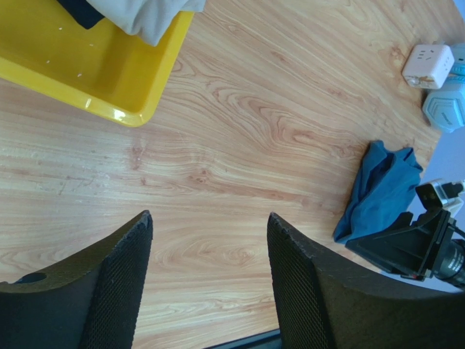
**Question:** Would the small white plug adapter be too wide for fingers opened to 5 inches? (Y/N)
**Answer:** N.

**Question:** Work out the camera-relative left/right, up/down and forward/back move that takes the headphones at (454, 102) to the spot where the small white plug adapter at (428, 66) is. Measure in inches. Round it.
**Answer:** left 3, up 2, back 2

